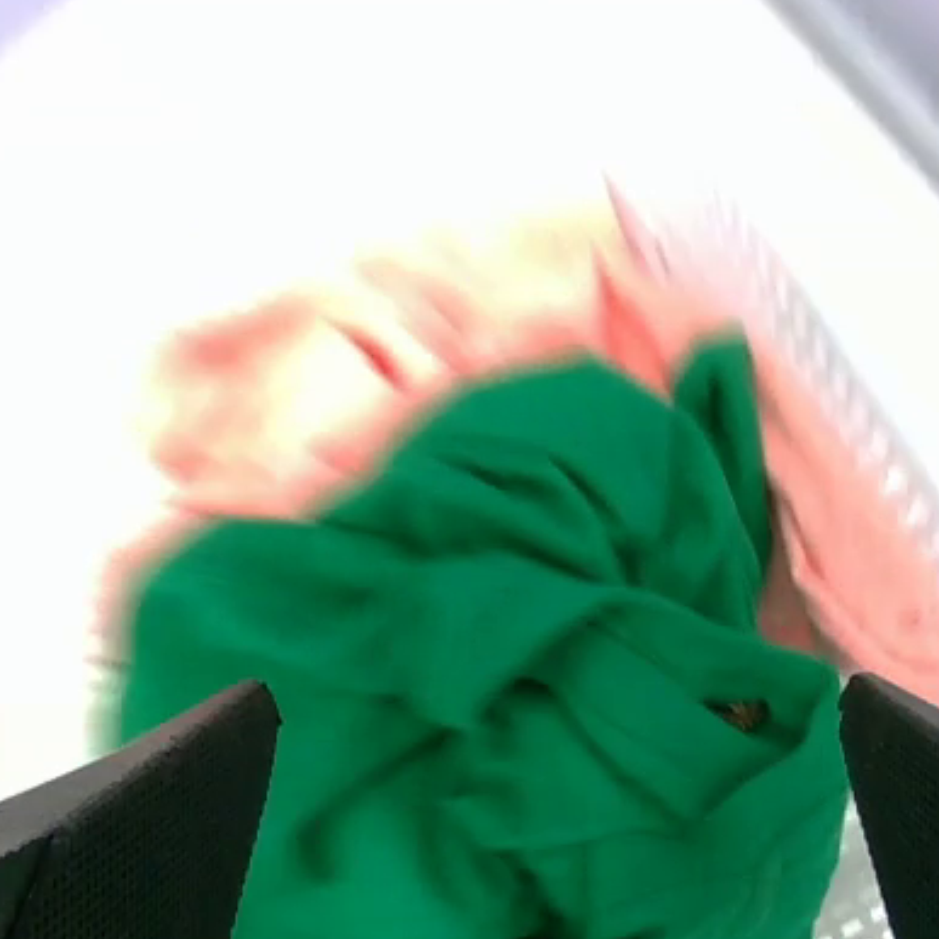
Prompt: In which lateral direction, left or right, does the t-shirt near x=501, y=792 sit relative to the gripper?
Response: Left

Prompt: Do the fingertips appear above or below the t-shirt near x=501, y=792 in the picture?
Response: Above

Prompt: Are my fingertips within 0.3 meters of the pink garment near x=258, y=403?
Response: Yep

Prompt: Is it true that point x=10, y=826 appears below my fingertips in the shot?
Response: Yep

